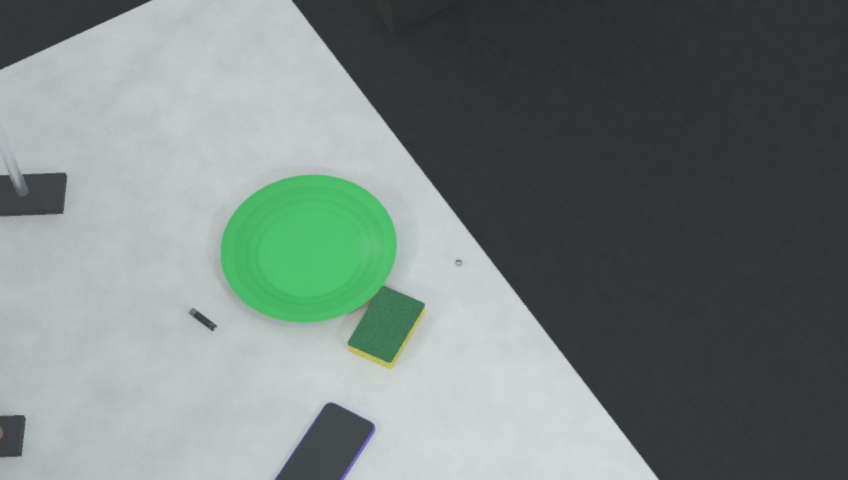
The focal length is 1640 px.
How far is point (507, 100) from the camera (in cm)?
341.6
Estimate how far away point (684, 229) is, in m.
3.23
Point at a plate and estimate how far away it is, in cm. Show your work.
Position in the image: (308, 248)
Endpoints: (220, 248), (396, 248)
Apparent span = 396 − 220 = 176 px
Physical span ≈ 24.7 cm
Distance from the camera = focal length × physical span ÷ apparent span = 1640 × 24.7 ÷ 176 = 230.2 cm
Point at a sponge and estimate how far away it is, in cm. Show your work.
Position in the image: (386, 327)
Endpoints: (367, 359), (405, 295)
Apparent span = √((405 − 367)² + (359 − 295)²) = 74 px
Physical span ≈ 10.6 cm
Distance from the camera = focal length × physical span ÷ apparent span = 1640 × 10.6 ÷ 74 = 234.9 cm
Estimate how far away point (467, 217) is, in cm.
325.8
